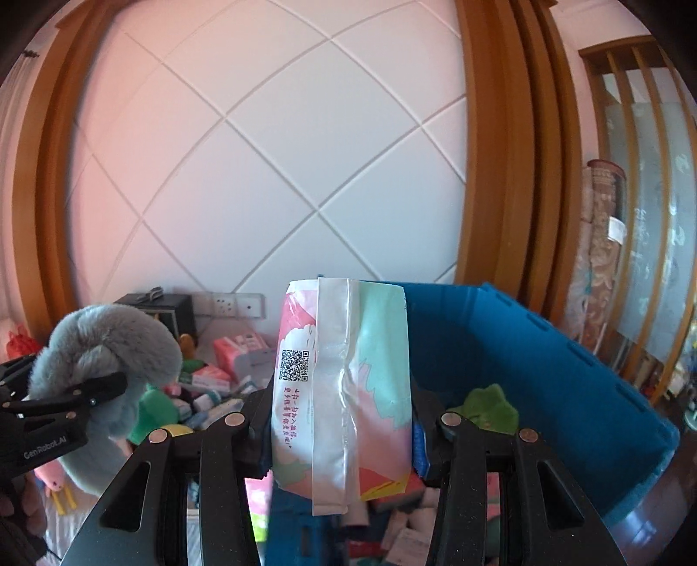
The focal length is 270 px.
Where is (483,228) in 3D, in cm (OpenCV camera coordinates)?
(40.3, -19.6, 68.2)

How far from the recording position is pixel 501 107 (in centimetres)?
55.4

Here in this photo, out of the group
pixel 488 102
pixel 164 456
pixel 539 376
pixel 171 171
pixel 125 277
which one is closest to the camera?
pixel 164 456

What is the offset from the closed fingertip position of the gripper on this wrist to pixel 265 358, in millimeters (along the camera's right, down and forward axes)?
(-226, 142, 606)

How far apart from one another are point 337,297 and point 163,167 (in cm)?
87.2

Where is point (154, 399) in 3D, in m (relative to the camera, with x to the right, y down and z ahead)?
(-0.335, 0.183, 0.365)

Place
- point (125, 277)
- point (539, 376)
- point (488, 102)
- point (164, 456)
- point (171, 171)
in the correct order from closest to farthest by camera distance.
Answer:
point (164, 456) < point (539, 376) < point (488, 102) < point (171, 171) < point (125, 277)

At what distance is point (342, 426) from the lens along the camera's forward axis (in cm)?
7.3

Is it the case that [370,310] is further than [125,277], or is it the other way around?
[125,277]

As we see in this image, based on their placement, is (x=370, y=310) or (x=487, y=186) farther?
(x=487, y=186)

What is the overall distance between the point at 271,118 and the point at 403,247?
55.1 centimetres

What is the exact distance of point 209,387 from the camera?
1.697 ft

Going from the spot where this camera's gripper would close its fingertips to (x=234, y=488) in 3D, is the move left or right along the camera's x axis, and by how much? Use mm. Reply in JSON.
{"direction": "left", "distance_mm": 26}

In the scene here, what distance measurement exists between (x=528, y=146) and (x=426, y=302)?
59.1cm

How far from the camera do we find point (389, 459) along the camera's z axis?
7.3cm

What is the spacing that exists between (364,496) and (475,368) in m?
0.571

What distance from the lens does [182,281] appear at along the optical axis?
29.44 inches

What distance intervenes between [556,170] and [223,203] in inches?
41.57

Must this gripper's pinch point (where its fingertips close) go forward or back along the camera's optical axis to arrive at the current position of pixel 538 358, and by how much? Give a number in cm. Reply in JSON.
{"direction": "forward", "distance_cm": 23.2}

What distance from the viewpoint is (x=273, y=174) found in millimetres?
680

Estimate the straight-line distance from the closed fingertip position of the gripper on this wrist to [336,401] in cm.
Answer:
5.5

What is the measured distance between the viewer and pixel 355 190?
720mm

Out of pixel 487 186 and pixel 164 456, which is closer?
pixel 164 456

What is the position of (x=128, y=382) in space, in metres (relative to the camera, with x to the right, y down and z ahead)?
(-0.138, 0.055, 0.126)

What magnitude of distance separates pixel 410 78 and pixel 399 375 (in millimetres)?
889

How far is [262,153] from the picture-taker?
656 mm

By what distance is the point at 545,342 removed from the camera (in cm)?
35.0
